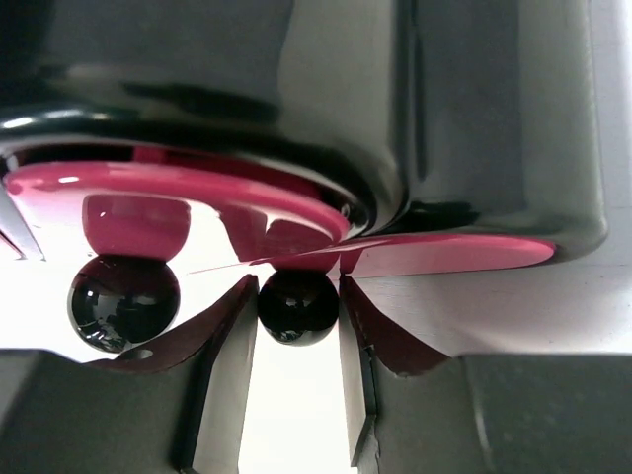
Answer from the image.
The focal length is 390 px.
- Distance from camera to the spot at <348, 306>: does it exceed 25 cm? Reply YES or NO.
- NO.
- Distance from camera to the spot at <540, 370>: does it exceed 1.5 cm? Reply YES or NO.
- YES.
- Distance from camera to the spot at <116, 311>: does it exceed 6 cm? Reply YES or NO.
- YES.
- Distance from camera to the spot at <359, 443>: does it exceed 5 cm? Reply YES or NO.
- YES.
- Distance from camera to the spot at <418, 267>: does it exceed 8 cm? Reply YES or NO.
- YES.
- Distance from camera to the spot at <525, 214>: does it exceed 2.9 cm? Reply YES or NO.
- YES.
